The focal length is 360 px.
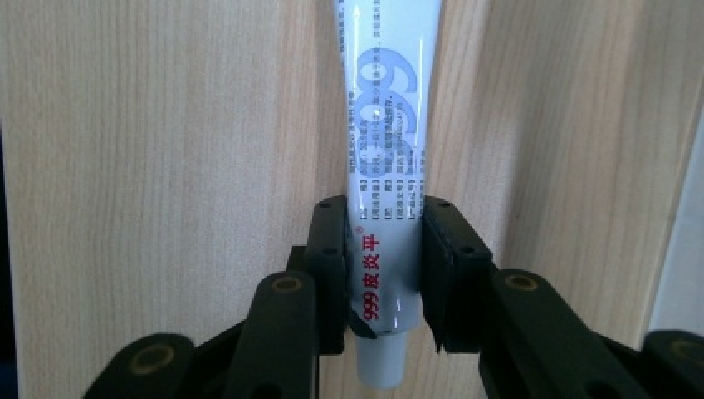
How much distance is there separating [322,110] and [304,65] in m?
0.014

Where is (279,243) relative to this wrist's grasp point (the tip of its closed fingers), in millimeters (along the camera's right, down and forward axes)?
(-31, 7, 2)

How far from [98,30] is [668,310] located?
0.197 m

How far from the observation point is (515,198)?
0.111 m

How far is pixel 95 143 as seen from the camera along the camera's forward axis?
0.362 ft

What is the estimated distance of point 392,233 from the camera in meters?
0.083

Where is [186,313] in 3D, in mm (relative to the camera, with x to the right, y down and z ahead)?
(-54, 38, 119)

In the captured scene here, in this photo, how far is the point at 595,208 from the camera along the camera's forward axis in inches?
4.40

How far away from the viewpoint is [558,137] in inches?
4.26

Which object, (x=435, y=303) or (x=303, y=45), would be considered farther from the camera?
(x=303, y=45)

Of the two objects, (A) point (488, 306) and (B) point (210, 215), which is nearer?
(A) point (488, 306)

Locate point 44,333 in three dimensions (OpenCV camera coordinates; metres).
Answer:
(-0.103, 0.045, 0.121)

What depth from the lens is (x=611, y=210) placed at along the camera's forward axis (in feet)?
0.367

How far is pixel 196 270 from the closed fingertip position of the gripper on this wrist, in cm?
6.1

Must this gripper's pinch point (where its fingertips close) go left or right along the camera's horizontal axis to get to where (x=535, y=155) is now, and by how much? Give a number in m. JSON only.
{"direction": "right", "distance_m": 0.047}

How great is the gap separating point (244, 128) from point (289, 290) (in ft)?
0.199

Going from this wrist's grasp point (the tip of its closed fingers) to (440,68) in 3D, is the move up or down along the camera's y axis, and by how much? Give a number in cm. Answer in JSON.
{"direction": "up", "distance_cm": 4.5}

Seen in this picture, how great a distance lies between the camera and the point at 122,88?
4.24 inches

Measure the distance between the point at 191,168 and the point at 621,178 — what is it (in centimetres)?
13.2

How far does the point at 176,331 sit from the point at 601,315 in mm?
141

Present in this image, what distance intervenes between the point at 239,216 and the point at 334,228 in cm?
4.6

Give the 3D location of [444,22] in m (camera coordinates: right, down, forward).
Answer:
(0.027, -0.051, 0.103)

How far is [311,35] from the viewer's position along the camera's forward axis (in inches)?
4.10

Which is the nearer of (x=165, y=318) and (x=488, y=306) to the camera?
(x=488, y=306)

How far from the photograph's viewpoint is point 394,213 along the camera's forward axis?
82 mm
